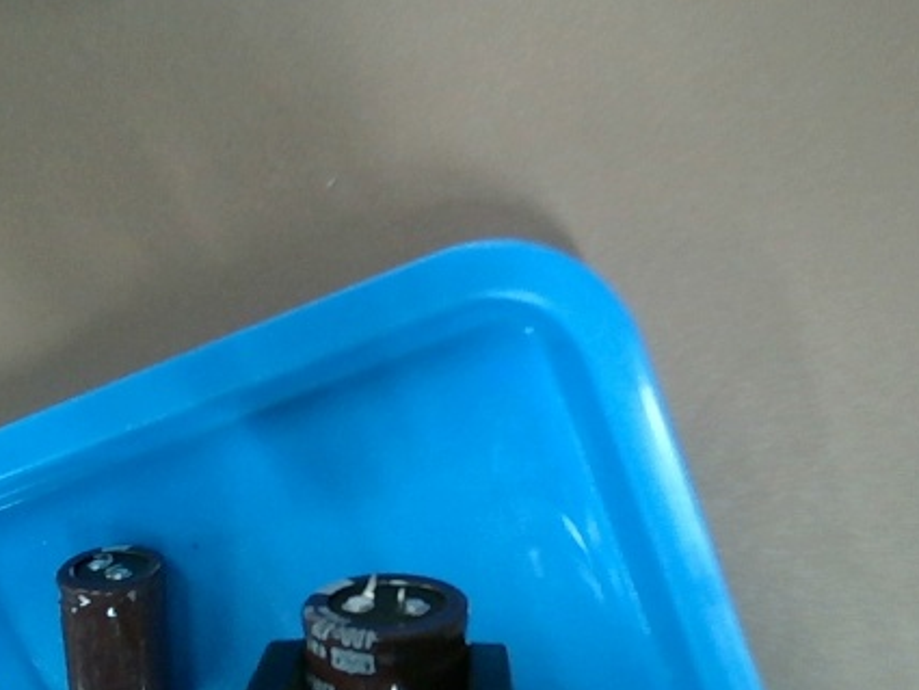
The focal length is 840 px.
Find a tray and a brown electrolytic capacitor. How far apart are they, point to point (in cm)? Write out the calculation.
Tray: at (453, 418), depth: about 23.9 cm
Brown electrolytic capacitor: at (111, 585), depth: about 24.0 cm
Gap in the image plane: about 10.9 cm
Depth gap = 24.0 - 23.9 = 0.1 cm
Straight-line distance = sqrt(gap in the image plane^2 + depth gap^2) = sqrt(10.9^2 + 0.1^2) = 10.9 cm
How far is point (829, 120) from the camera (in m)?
0.21
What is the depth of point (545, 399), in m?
0.23
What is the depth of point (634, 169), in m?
0.22
